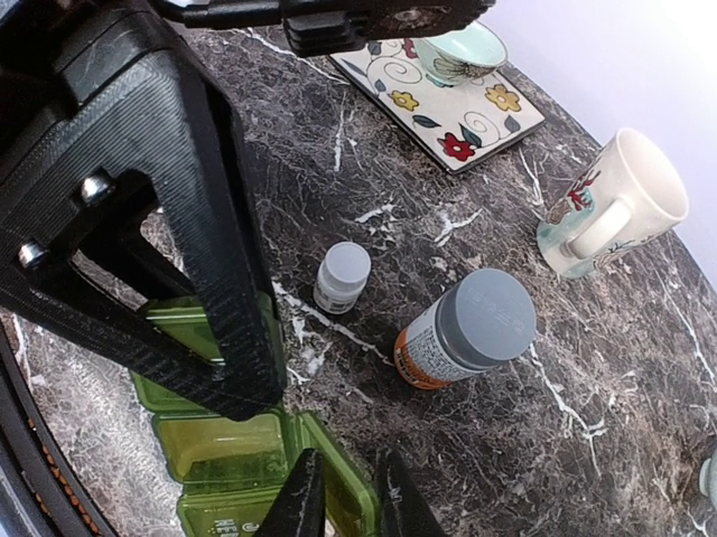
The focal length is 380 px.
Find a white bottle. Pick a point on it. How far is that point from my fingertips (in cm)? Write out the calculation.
Where the fingertips would meet: pixel (349, 464), depth ≈ 9.4 cm
White bottle: pixel (344, 269), depth ≈ 23.7 cm
Forward = object depth - fingertip depth = 23.7 - 9.4 = 14.3 cm
Right of the fingertips ≈ -0.3 cm
Down from the fingertips ≈ -5.2 cm
Distance = sqrt(forward^2 + right^2 + down^2) = sqrt(14.3^2 + (-0.3)^2 + (-5.2)^2) = 15.2 cm
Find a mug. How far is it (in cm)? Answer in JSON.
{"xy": [629, 198], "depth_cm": 23.1}
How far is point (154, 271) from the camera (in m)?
0.106
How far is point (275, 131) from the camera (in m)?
0.348
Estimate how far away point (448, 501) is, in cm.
24.0
